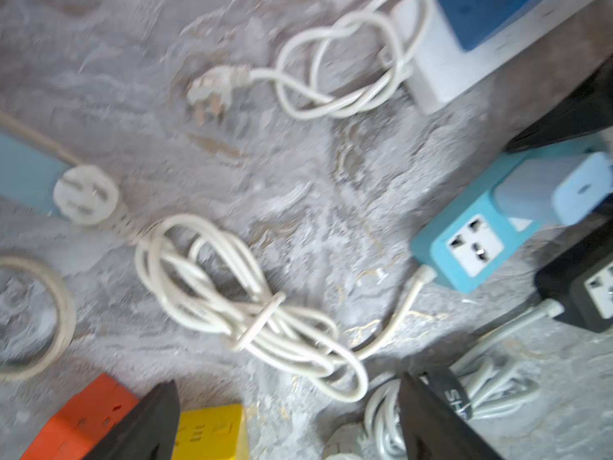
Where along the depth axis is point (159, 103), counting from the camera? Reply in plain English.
Point (159, 103) has a depth from the camera of 0.219 m.
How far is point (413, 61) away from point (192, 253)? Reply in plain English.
The Euclidean distance from point (413, 61) to point (192, 253) measures 0.222 m.
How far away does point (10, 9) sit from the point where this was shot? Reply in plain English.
Point (10, 9) appears at a camera distance of 0.204 m.
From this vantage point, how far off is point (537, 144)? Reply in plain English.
Measured from the camera, point (537, 144) is 0.212 m away.
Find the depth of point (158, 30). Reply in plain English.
The distance between the lens and point (158, 30) is 0.218 m.
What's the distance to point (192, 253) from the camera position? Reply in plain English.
Point (192, 253) sits 0.221 m from the camera.
